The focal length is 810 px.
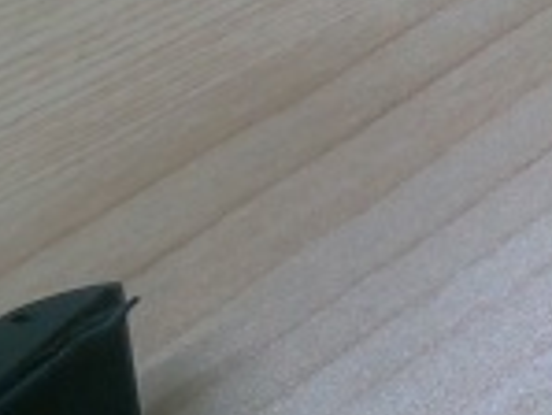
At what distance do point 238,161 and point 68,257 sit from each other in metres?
0.026

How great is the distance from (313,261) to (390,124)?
0.024 m

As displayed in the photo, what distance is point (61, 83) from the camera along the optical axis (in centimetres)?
13.3

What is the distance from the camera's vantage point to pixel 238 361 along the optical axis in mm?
104

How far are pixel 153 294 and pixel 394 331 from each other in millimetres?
32

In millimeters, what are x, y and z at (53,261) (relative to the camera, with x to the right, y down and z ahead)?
(-29, 8, 117)

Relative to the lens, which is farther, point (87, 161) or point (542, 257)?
point (87, 161)

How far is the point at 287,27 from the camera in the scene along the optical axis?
13.1 cm

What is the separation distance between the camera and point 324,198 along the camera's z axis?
0.374 ft

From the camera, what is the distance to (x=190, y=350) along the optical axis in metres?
0.106

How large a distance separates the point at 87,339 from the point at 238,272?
35 mm

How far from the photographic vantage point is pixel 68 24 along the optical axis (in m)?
0.139

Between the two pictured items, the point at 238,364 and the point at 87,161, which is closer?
the point at 238,364

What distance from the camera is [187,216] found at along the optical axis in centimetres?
11.7

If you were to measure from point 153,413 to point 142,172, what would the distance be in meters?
0.036

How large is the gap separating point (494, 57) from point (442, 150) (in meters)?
0.019

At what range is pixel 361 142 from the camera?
118mm

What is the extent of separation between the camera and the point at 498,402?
0.311ft

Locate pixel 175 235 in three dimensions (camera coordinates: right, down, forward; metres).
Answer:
(-0.013, 0.004, 0.116)

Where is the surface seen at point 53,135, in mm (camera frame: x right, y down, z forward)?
(-31, -10, 128)
